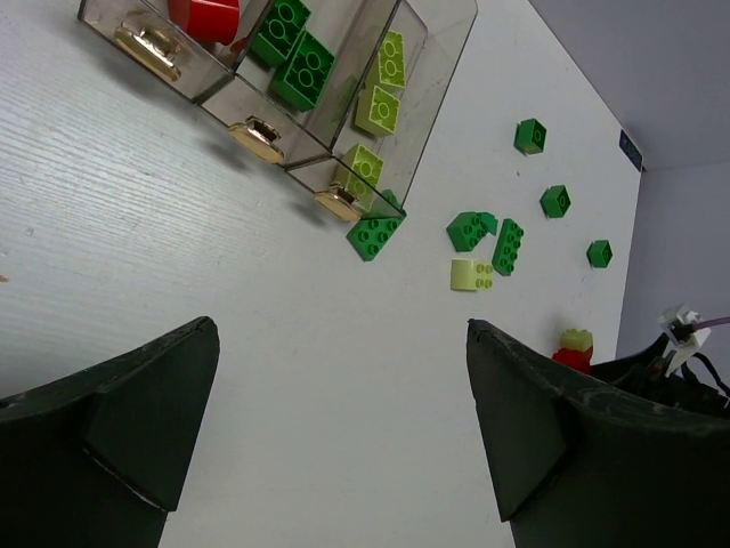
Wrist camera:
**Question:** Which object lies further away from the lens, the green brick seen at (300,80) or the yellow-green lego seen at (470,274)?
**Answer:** yellow-green lego

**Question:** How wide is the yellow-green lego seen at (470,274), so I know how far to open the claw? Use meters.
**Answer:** 0.032

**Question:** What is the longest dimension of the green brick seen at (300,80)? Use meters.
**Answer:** 0.053

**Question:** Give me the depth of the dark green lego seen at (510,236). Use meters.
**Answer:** 0.539

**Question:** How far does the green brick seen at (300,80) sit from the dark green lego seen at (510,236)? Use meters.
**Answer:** 0.318

